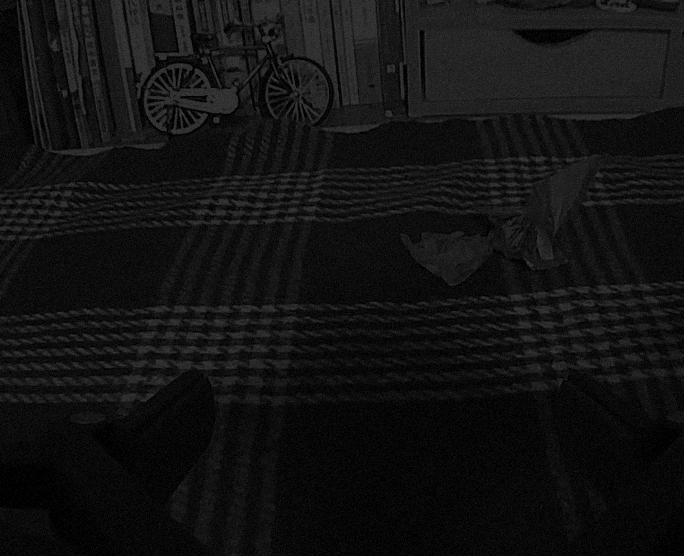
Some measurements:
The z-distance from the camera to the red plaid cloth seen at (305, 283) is thirty-eight centimetres.
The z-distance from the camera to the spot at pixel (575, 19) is fifty-two centimetres.
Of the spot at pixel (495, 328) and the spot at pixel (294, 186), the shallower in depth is the spot at pixel (495, 328).
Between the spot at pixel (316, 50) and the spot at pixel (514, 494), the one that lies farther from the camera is the spot at pixel (316, 50).
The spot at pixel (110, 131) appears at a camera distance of fifty-nine centimetres.
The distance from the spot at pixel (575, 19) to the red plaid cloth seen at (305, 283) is thirty-four centimetres.
